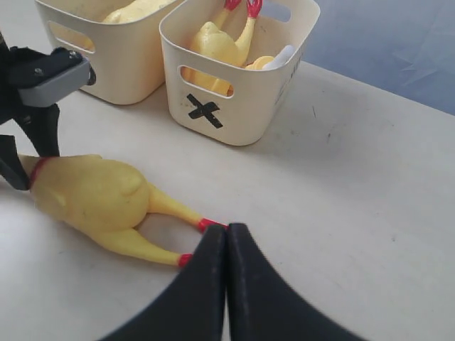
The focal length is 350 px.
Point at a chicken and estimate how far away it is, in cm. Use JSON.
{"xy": [100, 195], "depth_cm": 37.5}
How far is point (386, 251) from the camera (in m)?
0.43
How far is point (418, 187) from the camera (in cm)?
50.7
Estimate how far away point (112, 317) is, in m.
0.35
